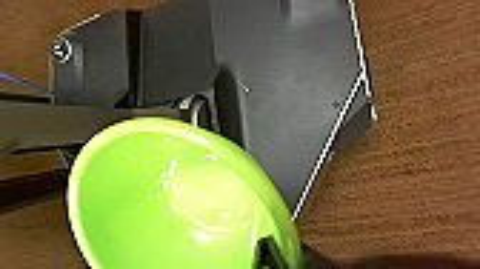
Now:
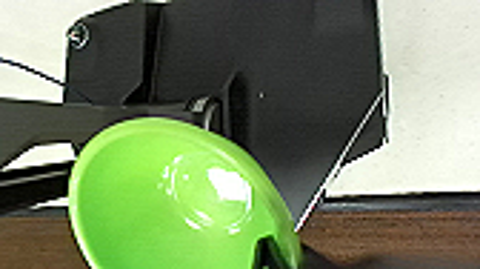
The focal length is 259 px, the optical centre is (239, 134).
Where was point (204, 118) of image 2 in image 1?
[191, 115]
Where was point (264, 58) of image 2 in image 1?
[245, 53]
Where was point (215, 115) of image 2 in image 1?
[202, 112]
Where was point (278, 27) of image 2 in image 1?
[256, 21]
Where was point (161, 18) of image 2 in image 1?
[141, 25]
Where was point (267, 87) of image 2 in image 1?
[250, 80]
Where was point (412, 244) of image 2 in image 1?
[411, 223]
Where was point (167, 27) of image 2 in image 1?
[148, 33]
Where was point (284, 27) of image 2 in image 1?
[261, 20]
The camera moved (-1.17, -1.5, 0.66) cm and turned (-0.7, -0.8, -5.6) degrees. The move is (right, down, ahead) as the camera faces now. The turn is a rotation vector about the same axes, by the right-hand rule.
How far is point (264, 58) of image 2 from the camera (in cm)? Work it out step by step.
Match in image 1: (245, 53)
Lens distortion: small
With the camera's turn undone = (245, 53) rotated by (0.7, 0.8, 5.6) degrees = (257, 51)
Parallax in x = 257 - 264 = -7 px, too small to triangulate
Depth ≈ 42.1 cm
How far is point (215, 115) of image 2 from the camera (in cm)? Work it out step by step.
Match in image 1: (202, 112)
Lens distortion: small
With the camera's turn undone = (202, 112) rotated by (0.7, 0.8, 5.6) degrees = (208, 106)
Parallax in y = 106 - 115 = -9 px, too small to triangulate
Depth ≈ 38.0 cm
